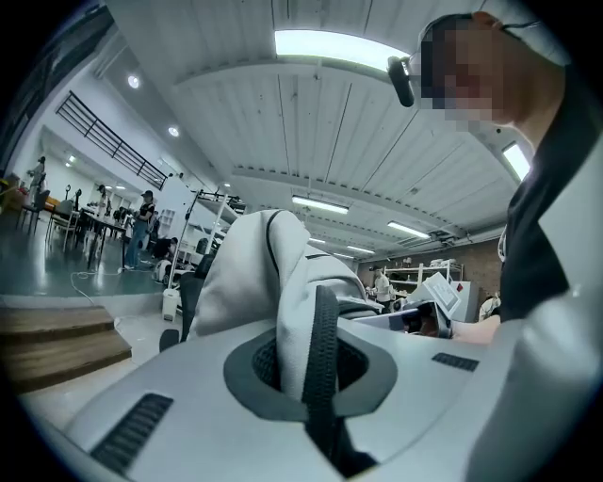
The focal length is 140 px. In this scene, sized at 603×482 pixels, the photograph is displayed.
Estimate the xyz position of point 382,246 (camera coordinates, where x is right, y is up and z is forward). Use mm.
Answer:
(3007, -158, 4991)

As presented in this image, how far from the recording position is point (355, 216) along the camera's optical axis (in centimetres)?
380.3

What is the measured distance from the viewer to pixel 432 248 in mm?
3511

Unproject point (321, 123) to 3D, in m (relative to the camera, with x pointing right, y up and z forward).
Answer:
(0.231, 1.527, 1.511)

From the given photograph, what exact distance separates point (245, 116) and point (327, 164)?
147.8 centimetres

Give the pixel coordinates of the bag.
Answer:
(265,274)

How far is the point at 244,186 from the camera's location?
11.491 ft

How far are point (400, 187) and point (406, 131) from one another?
1.180m

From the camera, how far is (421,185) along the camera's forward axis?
195.1 cm

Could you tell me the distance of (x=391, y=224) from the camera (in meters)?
2.896

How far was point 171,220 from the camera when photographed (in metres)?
4.652

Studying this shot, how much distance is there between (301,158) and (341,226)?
9.305ft

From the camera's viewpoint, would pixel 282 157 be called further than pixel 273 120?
Yes

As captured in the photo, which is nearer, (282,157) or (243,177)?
(282,157)

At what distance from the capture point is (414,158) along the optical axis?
153.7cm

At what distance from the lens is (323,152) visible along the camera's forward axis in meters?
2.004

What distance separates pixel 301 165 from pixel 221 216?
1.890m

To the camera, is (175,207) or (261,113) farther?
(175,207)
